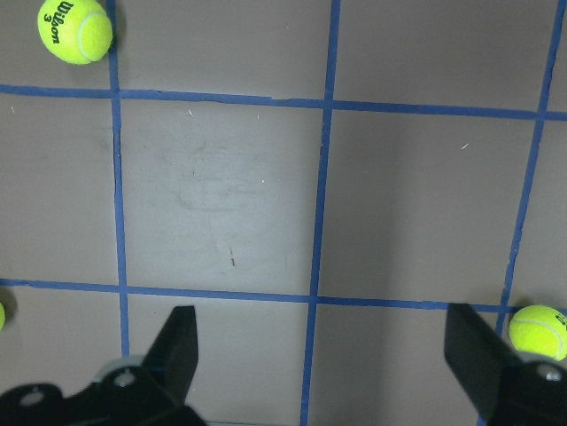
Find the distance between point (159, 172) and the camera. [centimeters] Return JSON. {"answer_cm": 48.7}
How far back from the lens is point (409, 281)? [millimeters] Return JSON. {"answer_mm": 518}
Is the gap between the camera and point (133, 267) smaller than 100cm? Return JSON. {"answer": true}
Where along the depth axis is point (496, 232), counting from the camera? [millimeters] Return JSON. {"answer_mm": 501}
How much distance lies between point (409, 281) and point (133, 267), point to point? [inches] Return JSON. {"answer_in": 13.6}
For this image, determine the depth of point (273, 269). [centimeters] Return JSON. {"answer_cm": 51.5}
